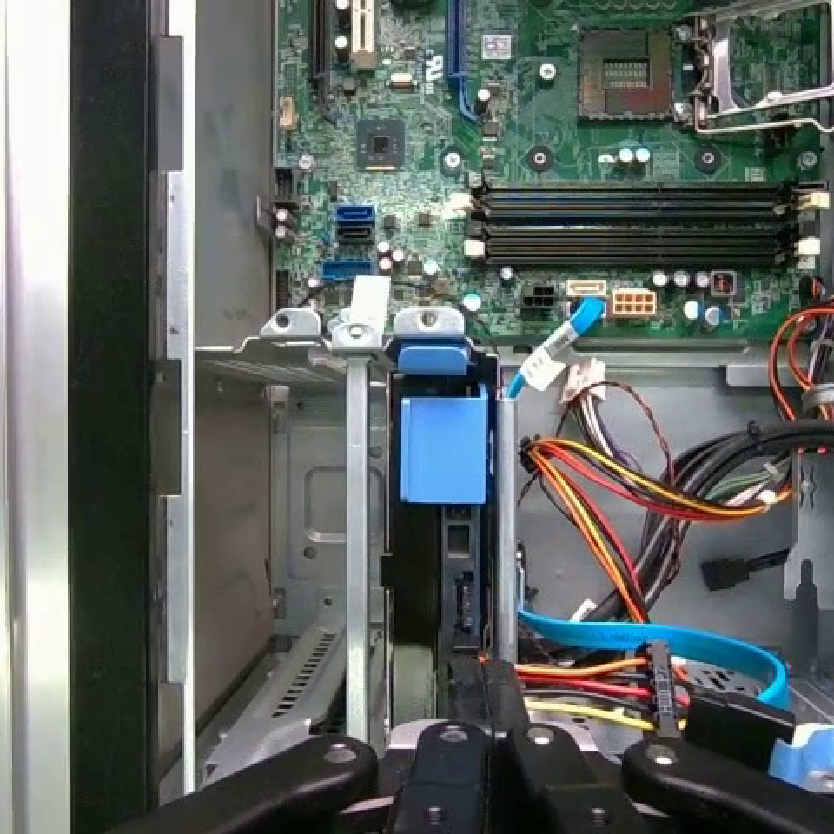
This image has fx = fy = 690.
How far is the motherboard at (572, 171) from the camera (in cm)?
30.9
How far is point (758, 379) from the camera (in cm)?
31.0
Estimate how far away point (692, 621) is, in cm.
32.3
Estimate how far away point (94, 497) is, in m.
0.156
